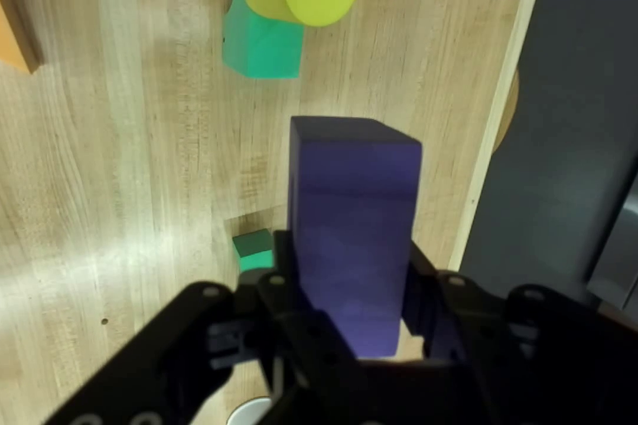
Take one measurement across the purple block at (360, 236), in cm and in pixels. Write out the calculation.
Real span ~ 3.9 cm
Edge pixels: (293, 234), (410, 239)
Span in the image = sqrt((410 - 293)**2 + (239 - 234)**2) = 117 px
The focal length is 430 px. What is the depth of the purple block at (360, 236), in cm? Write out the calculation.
Depth = focal length * real span / span in the image = 430 * 3.9 / 117 = 14.3 cm
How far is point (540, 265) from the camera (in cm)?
221.4
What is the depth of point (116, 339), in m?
0.438
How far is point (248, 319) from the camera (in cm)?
11.6
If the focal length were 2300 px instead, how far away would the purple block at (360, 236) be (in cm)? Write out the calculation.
Depth = focal length * real span / span in the image = 2300 * 3.9 / 117 = 76.7 cm
